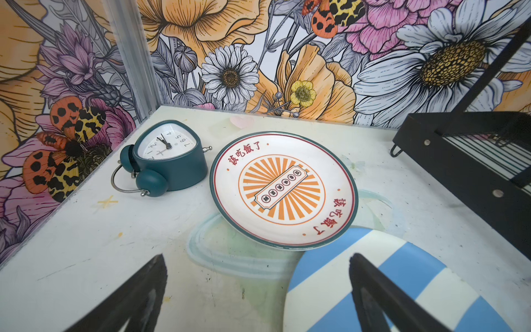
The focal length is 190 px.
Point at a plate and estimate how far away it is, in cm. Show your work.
Pixel: (283, 187)
Endpoints: (211, 167), (355, 213)
Size in the image = √((355 - 211)² + (213 - 167)²) = 151 px
Actual size ≈ 19.2 cm
Distance from the camera = focal length · actual size / size in the image = 190 · 19.2 / 151 = 24.2 cm
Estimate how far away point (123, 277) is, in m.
0.177
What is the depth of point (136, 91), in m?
0.410
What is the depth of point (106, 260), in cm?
18.7
